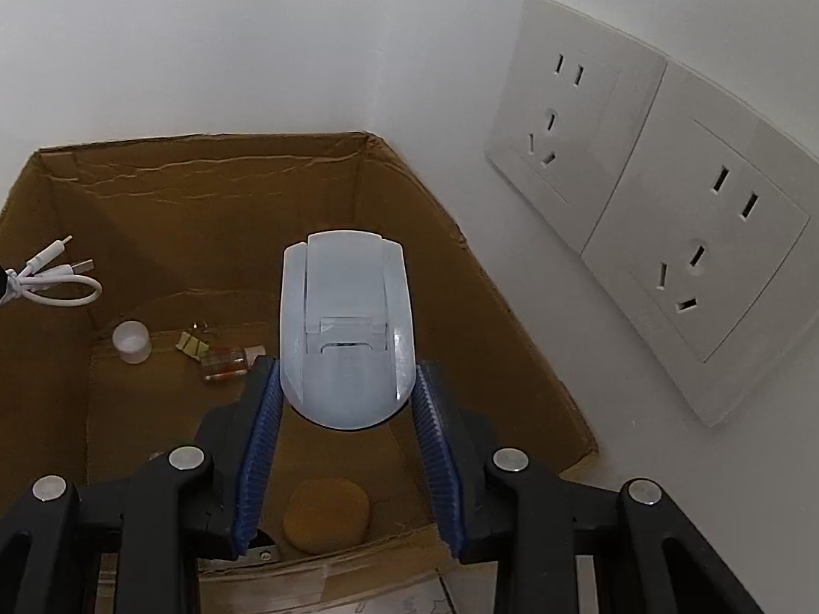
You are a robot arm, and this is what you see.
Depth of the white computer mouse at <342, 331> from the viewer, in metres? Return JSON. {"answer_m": 0.124}
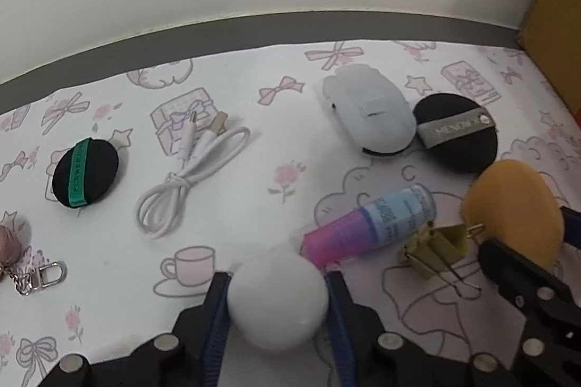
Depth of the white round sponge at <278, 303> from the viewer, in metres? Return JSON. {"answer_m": 0.102}
